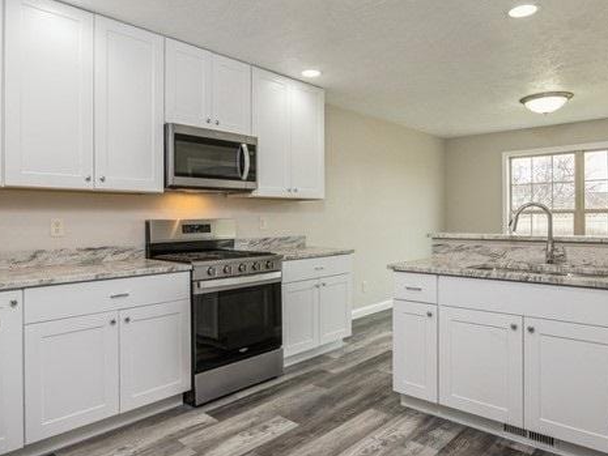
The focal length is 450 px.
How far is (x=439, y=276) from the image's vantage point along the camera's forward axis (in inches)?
103

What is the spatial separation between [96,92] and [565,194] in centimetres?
585

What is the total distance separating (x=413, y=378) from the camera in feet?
9.08

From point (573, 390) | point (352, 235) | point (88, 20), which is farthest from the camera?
point (352, 235)

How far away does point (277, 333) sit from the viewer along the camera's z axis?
11.0 feet

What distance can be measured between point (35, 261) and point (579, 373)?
2.99 m

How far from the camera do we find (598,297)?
2111mm

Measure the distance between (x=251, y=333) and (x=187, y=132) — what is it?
57.3 inches

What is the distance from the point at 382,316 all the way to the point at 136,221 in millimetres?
3175

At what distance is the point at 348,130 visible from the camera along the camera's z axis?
509cm

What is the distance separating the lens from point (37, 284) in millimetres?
2195

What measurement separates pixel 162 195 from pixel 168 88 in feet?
2.61

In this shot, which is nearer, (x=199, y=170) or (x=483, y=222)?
(x=199, y=170)

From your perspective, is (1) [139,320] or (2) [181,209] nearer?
(1) [139,320]

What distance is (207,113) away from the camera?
321cm

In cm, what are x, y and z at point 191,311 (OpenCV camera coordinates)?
(-71, 52, 284)

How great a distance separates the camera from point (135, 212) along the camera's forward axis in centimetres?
316

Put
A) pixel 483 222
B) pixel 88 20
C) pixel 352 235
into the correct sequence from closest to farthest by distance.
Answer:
pixel 88 20
pixel 352 235
pixel 483 222

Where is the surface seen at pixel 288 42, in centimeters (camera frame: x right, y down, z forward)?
(-11, -129, 307)

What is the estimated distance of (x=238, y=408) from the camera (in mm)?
2847

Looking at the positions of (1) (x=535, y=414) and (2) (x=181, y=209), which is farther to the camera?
(2) (x=181, y=209)

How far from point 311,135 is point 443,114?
211cm

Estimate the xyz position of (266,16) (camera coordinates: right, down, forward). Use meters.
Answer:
(-0.23, -1.28, 2.67)
